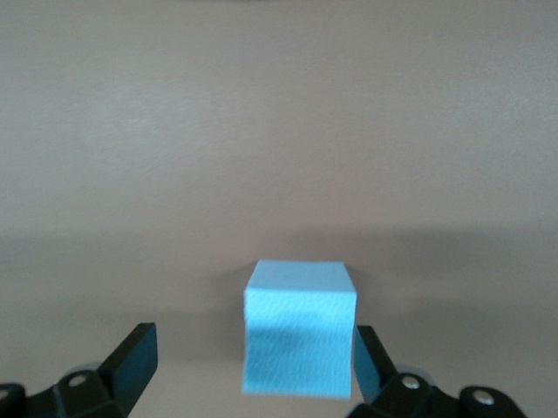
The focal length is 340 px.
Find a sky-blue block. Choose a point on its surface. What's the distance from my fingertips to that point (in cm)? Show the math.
Where the fingertips would meet: at (259, 333), depth ~ 16.4 cm
Sky-blue block: at (299, 302), depth ~ 17.4 cm
Ahead = object depth - fingertip depth = 17.4 - 16.4 = 1.0 cm
Right of the fingertips ~ 2.0 cm
Down from the fingertips ~ -1.2 cm
Total distance = sqrt(ahead**2 + right**2 + down**2) = sqrt(1.0**2 + 2.0**2 + (-1.2)**2) = 2.5 cm
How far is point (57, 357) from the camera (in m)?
0.25
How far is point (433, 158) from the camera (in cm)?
22.6
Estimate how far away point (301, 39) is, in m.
0.22
